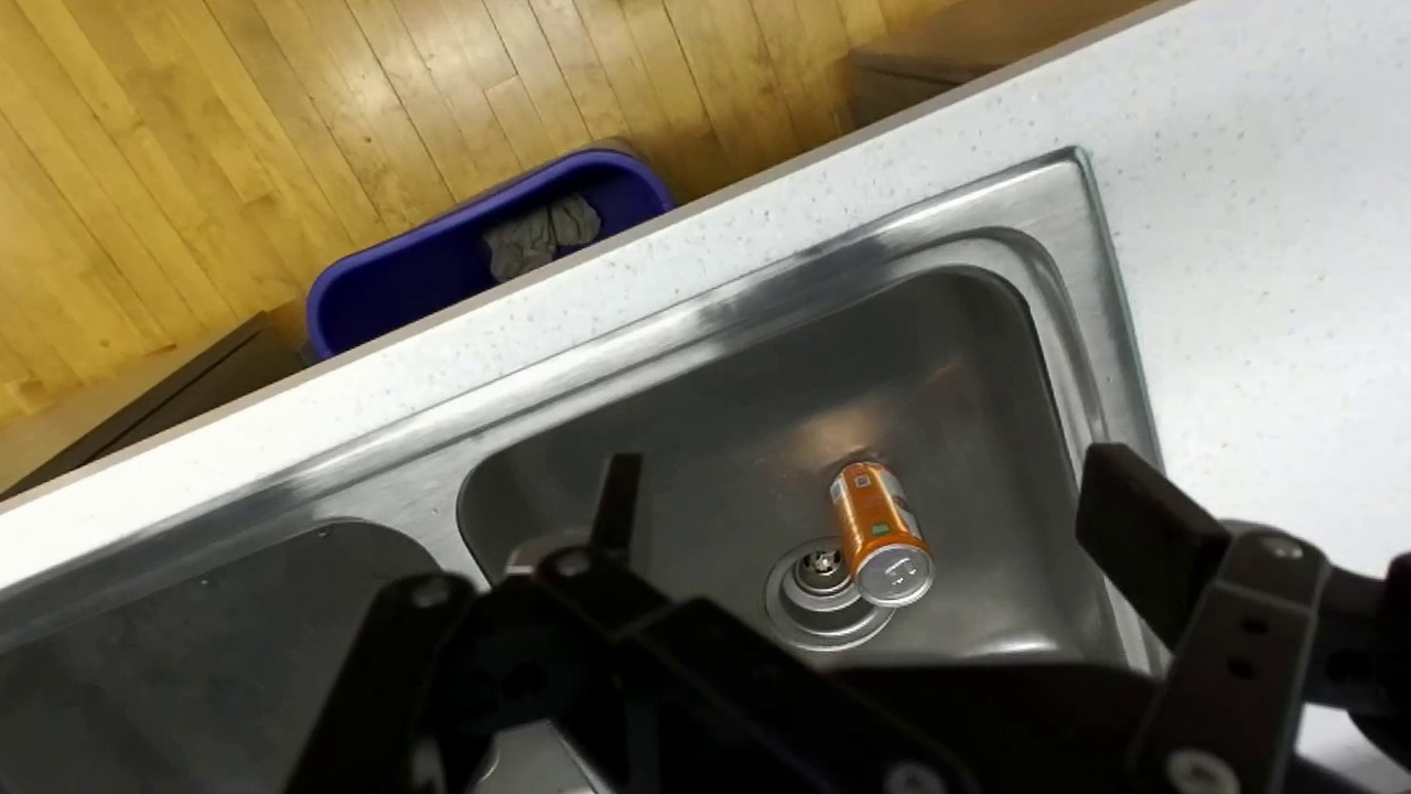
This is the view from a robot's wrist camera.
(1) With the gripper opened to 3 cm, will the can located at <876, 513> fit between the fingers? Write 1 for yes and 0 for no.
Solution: 0
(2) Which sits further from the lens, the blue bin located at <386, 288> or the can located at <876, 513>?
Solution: the blue bin
